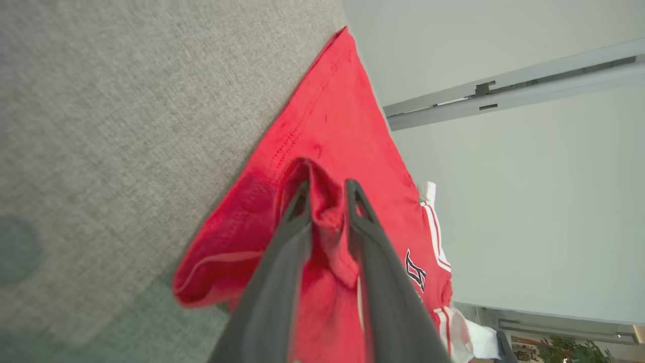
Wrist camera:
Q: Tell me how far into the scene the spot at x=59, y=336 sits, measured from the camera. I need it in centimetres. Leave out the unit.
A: 6.6
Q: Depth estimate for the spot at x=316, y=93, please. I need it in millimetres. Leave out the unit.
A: 172
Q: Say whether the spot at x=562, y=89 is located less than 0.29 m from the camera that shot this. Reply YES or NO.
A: NO
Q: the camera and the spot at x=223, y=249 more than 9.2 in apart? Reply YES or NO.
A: NO
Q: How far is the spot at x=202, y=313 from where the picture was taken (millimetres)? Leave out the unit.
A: 98
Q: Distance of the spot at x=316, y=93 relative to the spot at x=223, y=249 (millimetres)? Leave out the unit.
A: 118
